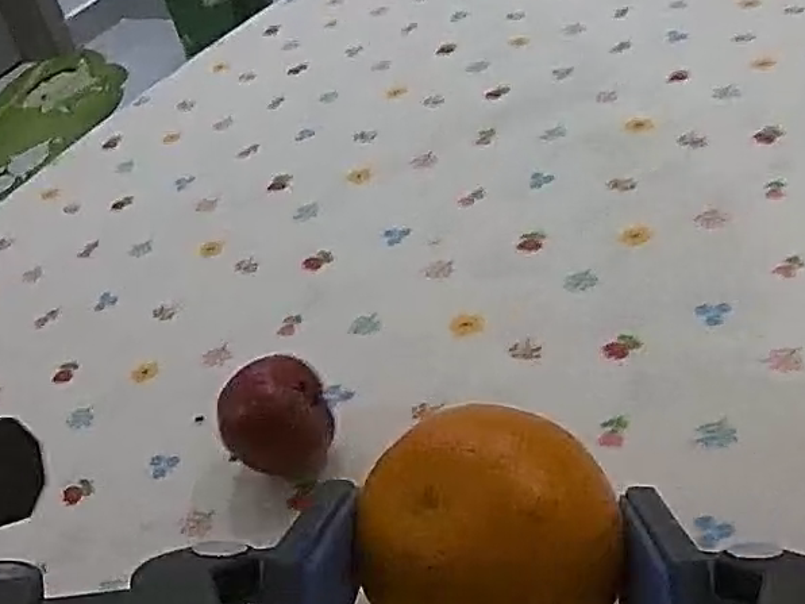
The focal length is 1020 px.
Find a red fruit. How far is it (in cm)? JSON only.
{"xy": [274, 418], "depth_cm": 19.2}
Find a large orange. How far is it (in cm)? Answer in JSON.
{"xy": [484, 533], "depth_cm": 12.1}
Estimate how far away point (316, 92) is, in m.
0.344
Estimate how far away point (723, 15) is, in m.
0.330
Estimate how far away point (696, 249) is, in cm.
23.6
